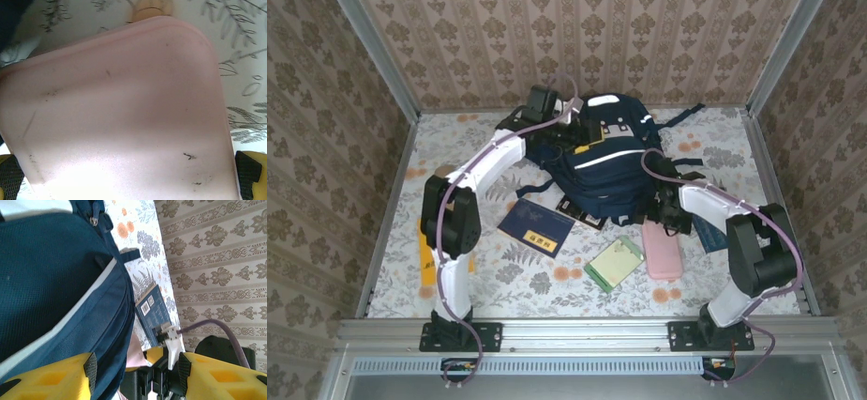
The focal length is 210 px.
If I want the fingers aimed exactly at the pink case at (112, 114), how do I shift them without going forward?
A) left: 1 cm; down: 3 cm
B) left: 1 cm; up: 3 cm
-> B
How far away from the viewer does the pink case at (112, 114) sit?
A) 8 cm
B) 4 cm
-> A
